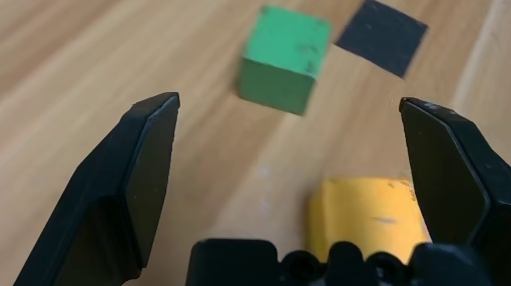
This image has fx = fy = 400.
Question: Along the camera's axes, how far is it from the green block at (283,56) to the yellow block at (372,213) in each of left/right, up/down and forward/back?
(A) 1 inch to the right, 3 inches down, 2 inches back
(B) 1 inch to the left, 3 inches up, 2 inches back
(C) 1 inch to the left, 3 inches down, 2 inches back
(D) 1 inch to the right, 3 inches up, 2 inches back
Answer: (A) 1 inch to the right, 3 inches down, 2 inches back

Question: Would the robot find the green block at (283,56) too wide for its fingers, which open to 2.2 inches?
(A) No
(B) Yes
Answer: (A) No

